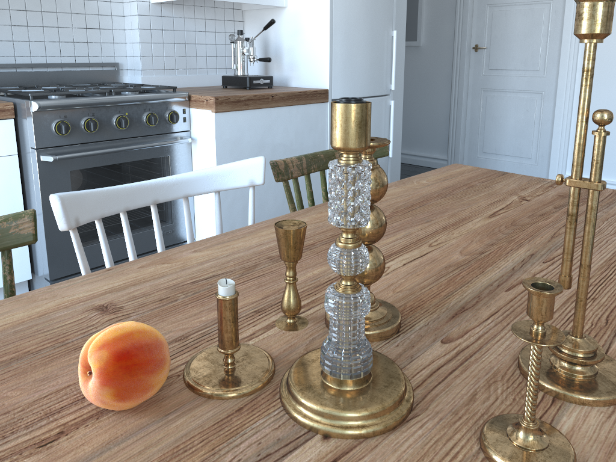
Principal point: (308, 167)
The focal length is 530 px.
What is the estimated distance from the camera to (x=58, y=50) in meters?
2.65

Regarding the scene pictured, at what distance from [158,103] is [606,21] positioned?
82.5 inches

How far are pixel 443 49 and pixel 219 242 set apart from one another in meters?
4.30

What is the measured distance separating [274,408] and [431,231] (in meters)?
0.61

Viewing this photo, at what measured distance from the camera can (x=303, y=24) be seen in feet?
9.76

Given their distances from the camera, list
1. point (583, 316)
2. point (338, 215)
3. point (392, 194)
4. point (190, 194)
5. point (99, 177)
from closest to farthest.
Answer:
point (338, 215), point (583, 316), point (190, 194), point (392, 194), point (99, 177)

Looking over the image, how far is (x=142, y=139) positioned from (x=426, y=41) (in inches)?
133

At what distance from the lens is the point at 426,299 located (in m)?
0.77

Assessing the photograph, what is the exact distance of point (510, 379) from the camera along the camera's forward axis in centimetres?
58

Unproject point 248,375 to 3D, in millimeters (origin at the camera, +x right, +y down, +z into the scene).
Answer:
(-64, 225, 573)

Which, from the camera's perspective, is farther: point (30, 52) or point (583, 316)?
point (30, 52)

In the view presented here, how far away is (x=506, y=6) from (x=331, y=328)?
4.54 metres

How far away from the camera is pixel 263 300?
2.51 feet

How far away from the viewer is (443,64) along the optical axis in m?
4.89

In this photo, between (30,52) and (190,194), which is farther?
(30,52)

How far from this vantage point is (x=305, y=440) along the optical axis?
49 centimetres

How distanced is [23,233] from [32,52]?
2.09 m

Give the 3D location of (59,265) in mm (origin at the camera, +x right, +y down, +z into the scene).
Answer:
(-1004, 396, 2144)

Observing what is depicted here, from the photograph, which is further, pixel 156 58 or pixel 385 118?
pixel 385 118

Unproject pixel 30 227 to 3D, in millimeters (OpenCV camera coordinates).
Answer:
(-423, 91, 806)

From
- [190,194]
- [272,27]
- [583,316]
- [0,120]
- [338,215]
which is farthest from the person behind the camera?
[272,27]

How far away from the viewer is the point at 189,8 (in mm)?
3000

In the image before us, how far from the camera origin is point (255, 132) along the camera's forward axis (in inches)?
101
